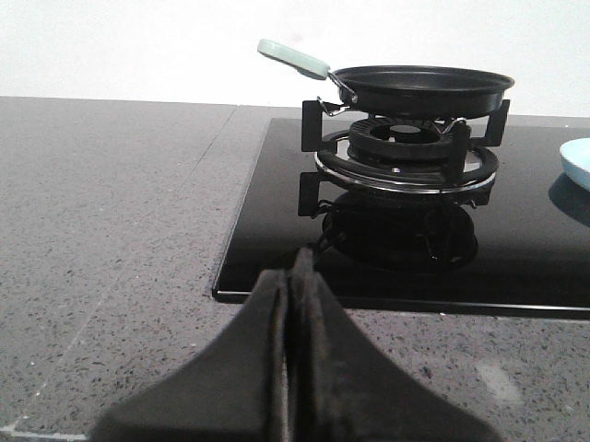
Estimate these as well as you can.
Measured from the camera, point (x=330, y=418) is 6.2cm away.
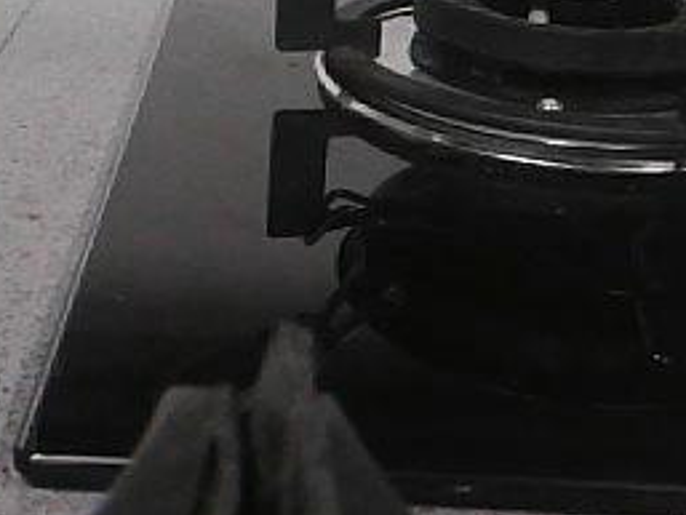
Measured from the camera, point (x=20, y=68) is 47.1cm away.
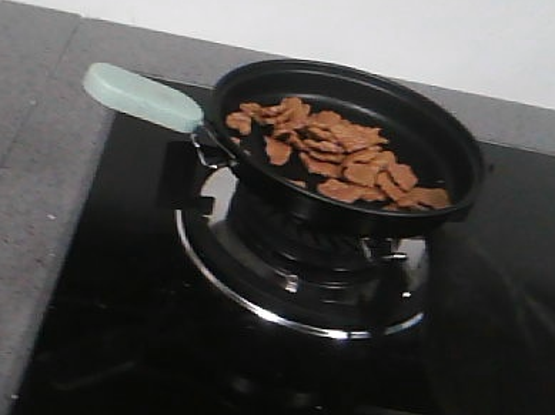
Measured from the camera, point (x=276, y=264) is 41.4cm away.
